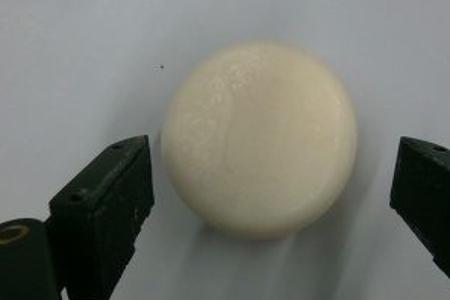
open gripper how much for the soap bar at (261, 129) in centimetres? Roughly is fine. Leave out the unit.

6

